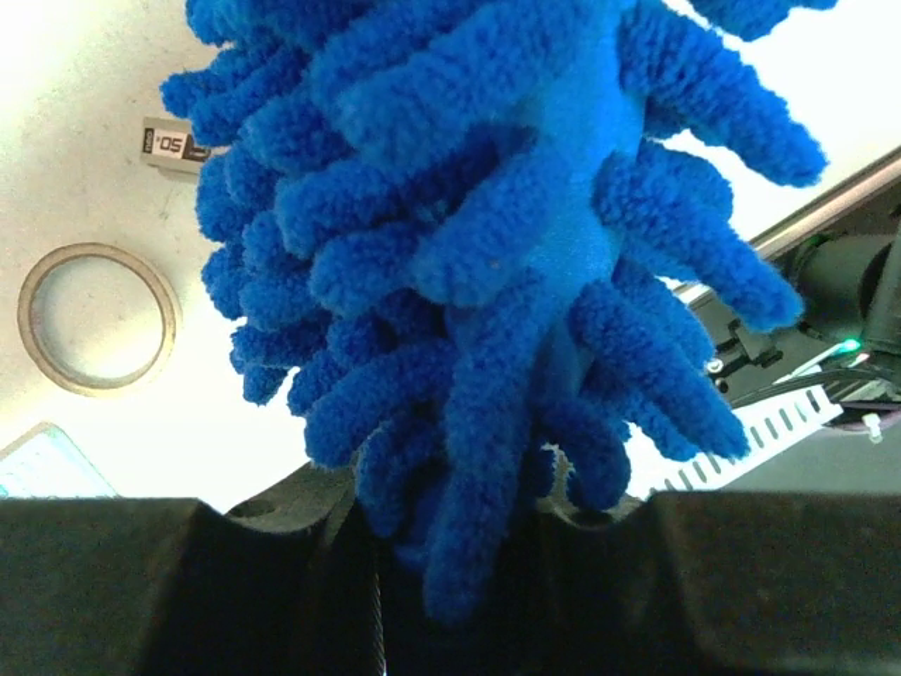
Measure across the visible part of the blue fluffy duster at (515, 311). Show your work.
Actual size ≈ 9.3 cm
Edge pixels: (221, 311), (798, 311)
Apparent size = 798 - 221 = 577 px
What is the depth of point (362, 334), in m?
0.082
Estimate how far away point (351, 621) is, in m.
0.071
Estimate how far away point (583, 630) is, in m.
0.060
